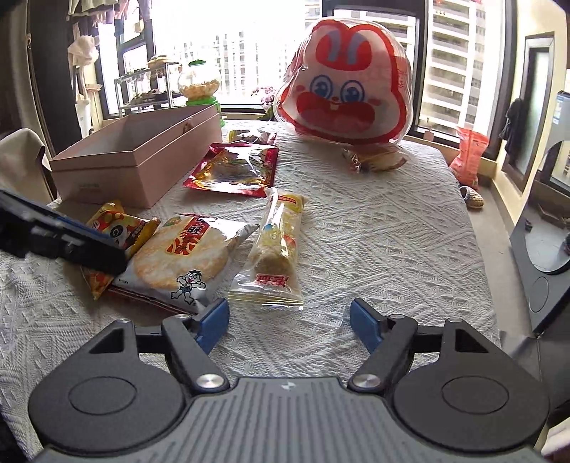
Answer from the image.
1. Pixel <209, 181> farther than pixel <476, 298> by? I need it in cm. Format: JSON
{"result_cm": 12.3}
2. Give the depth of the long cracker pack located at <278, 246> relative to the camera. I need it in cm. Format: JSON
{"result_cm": 17.4}
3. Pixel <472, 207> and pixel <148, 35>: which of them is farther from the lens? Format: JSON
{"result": "pixel <148, 35>"}
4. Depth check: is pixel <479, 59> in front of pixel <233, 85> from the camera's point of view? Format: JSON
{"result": true}
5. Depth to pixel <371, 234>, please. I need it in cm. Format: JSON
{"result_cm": 21.9}
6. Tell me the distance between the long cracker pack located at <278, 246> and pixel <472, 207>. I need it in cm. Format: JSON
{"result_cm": 154.7}
